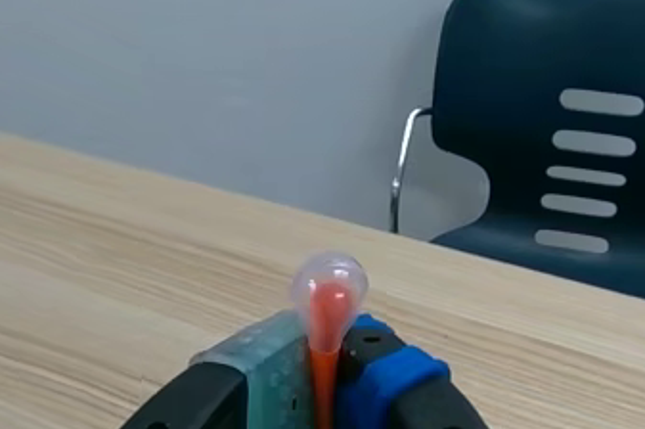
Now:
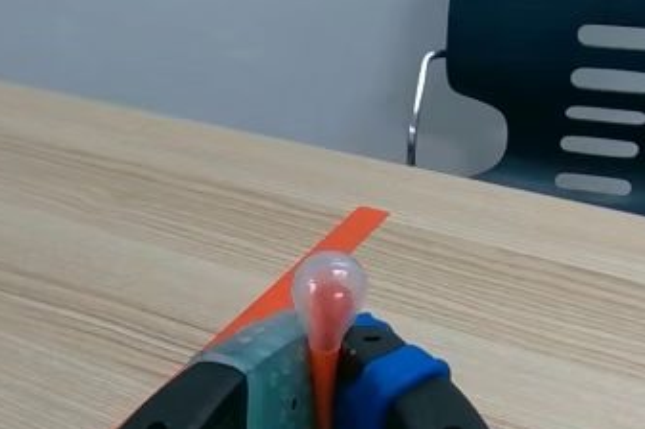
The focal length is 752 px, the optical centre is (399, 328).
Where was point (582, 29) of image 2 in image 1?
[564, 93]
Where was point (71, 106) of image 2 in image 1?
[60, 158]
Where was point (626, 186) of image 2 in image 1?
[604, 245]
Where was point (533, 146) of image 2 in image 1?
[514, 202]
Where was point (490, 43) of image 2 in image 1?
[475, 102]
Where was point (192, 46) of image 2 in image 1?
[183, 93]
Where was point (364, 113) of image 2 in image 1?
[350, 164]
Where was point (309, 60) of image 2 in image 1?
[297, 111]
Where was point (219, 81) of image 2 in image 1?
[208, 127]
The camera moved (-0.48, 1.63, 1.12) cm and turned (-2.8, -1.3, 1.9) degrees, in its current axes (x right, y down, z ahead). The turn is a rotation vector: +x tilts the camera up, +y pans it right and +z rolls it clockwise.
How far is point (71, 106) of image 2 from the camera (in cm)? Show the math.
Match in image 1: (60, 158)
Lens distortion: small
Corrected for the turn = (60, 158) rotated by (2.8, 1.3, -1.9) degrees = (70, 132)
Shift in y = 132 - 106 = 26 px
Pixels from centre = 132 - 328 = -196 px
Depth = (focal length * move down - pixels from centre * move ahead) / shift = (752 * 1.63 - (-196) * 1.12) / 26 = (1225.76 - (-219.52)) / 26 = 1445.28 / 26 = 55.6 cm
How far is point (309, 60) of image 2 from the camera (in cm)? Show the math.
Match in image 1: (297, 111)
Lens distortion: small
Corrected for the turn = (297, 111) rotated by (2.8, 1.3, -1.9) degrees = (305, 75)
Shift in y = 75 - 60 = 15 px
Pixels from centre = 75 - 328 = -253 px
Depth = (focal length * move down - pixels from centre * move ahead) / shift = (752 * 1.63 - (-253) * 1.12) / 15 = (1225.76 - (-283.36)) / 15 = 1509.12 / 15 = 100.6 cm
